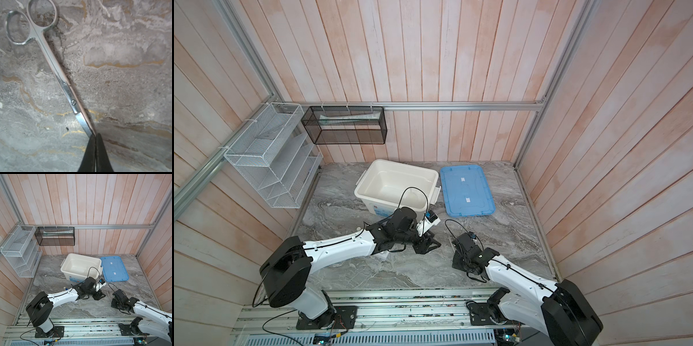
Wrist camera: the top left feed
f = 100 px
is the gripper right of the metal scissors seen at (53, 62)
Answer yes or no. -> Yes.
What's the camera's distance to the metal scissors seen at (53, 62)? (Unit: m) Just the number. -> 0.096
